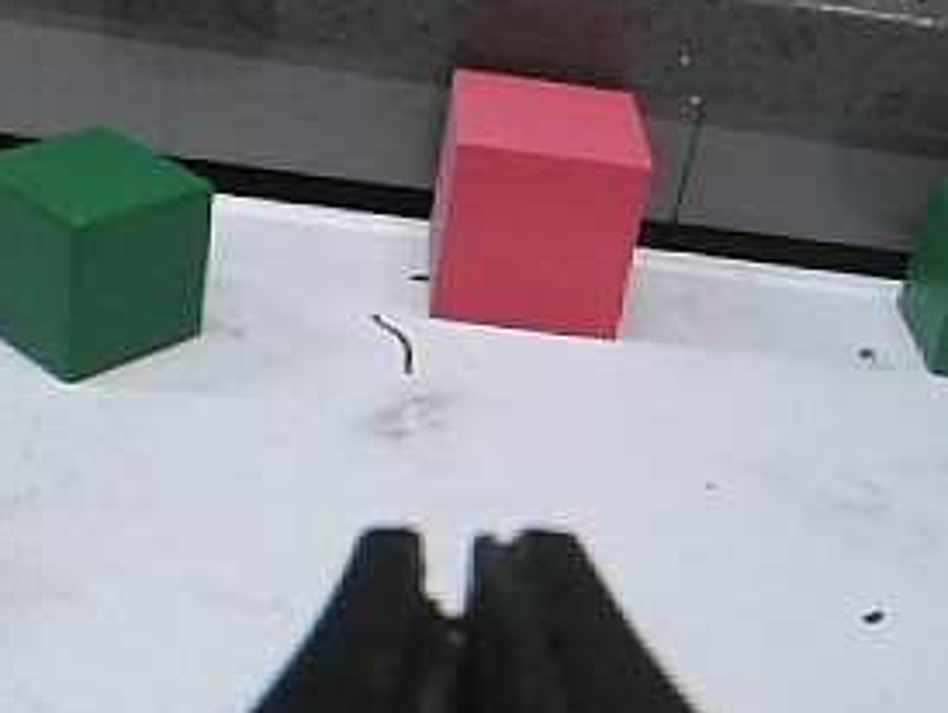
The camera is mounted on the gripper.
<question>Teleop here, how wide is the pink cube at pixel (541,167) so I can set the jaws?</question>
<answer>60mm wide.</answer>
